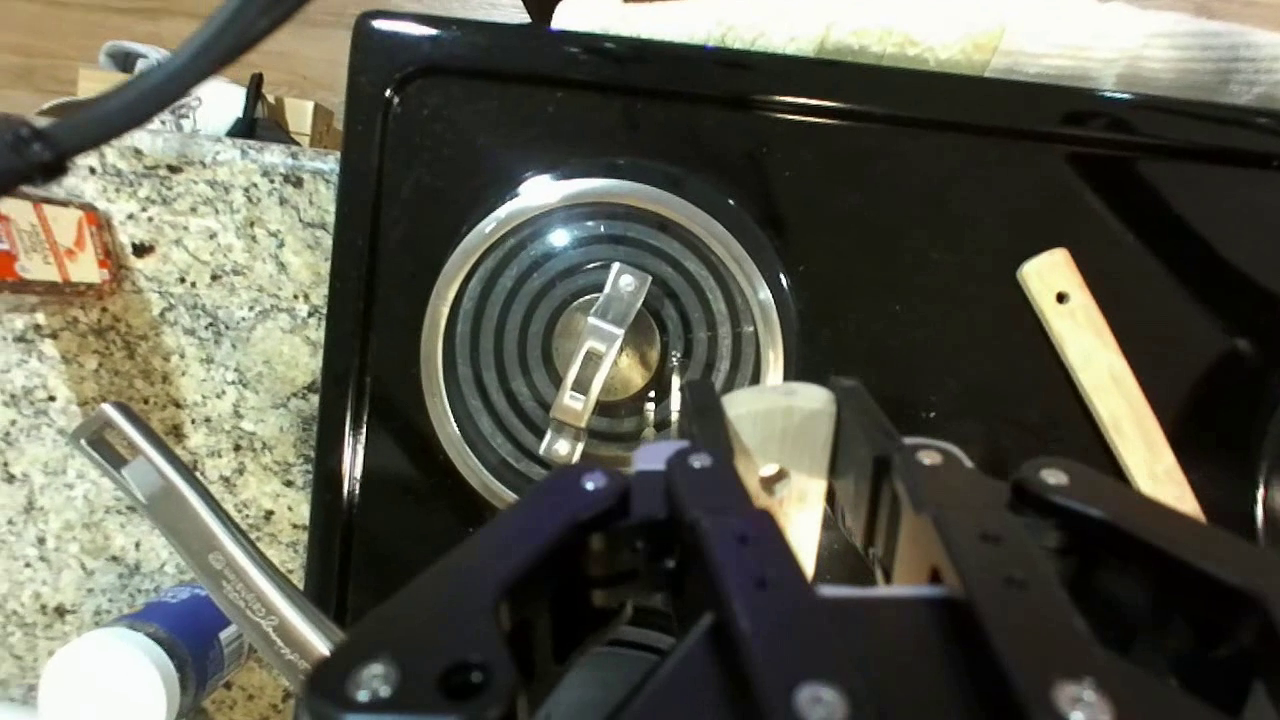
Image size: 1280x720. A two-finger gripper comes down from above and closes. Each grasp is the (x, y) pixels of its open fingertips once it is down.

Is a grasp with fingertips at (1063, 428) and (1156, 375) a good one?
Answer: Yes

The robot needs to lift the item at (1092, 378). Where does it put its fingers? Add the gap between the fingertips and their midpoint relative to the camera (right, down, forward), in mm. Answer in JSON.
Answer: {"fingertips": [[1059, 406], [1144, 362]], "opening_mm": 45, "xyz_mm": [225, 11, 361]}

